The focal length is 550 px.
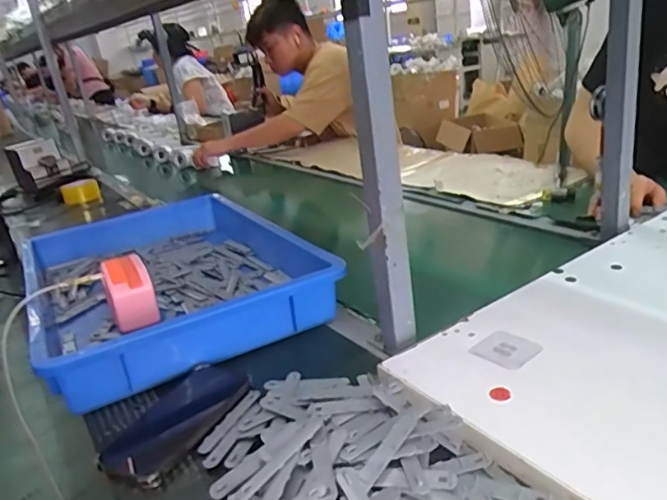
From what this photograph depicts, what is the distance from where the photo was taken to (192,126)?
2.727m

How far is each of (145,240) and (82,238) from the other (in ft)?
0.398

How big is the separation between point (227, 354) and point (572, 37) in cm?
162.5

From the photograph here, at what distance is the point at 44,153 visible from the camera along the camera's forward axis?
6.250 ft

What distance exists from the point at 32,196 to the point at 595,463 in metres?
1.861

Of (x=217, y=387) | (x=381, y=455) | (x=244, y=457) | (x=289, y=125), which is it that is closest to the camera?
(x=381, y=455)

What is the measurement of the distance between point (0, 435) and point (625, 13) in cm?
205.4

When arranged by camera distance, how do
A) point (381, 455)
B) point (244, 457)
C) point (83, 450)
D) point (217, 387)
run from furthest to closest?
point (83, 450), point (217, 387), point (244, 457), point (381, 455)

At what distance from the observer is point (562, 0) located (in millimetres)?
1710

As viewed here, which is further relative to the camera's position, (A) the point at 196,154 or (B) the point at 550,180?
(A) the point at 196,154

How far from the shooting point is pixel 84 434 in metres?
1.702

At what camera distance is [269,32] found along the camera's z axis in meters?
2.151

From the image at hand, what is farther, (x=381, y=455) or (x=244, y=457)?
(x=244, y=457)

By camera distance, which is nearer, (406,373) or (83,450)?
(406,373)

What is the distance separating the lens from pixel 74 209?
1607 mm

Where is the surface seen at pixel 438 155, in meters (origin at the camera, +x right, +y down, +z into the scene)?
(0.301, -0.269, 1.578)

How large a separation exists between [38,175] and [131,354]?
1.564 metres

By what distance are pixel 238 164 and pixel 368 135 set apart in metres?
1.569

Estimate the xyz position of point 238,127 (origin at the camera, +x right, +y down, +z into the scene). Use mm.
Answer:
(-382, -492, 2209)

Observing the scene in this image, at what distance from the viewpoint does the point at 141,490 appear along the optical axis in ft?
1.617

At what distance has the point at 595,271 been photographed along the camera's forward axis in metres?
0.698

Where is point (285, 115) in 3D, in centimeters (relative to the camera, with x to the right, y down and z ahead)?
(-16.8, -47.4, 194.9)

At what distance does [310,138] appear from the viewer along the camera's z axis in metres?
2.034
